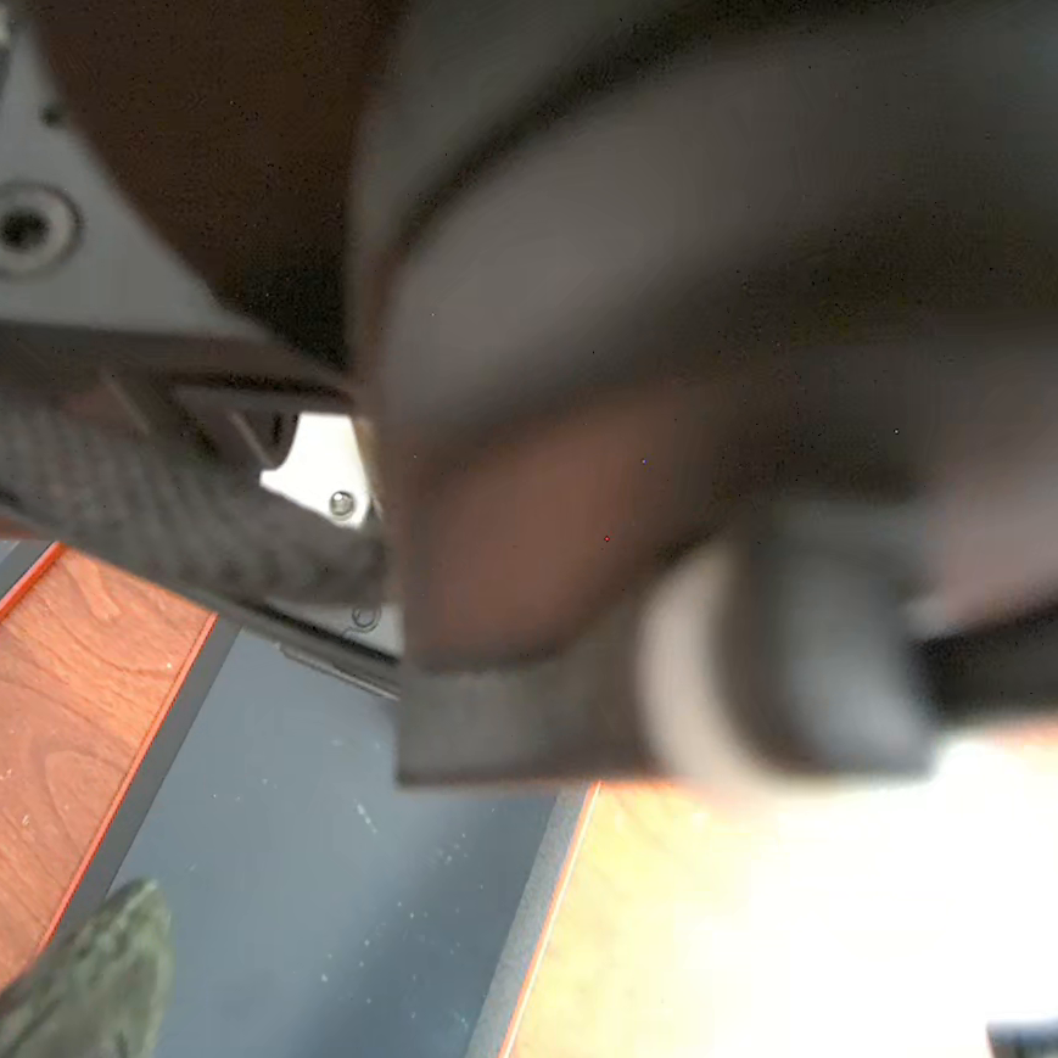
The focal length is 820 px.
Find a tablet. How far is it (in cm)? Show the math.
Position in the image: (364, 903)
Opposite edges: (96, 841), (509, 1039)
Size in the image = √((509 - 96)² + (1039 - 841)²) = 458 px
Actual size ≈ 14.1 cm
Distance = focal length · actual size / size in the image = 820 · 14.1 / 458 = 25.2 cm
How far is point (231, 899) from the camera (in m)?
0.25
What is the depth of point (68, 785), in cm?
26.4
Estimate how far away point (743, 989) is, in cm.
24.5
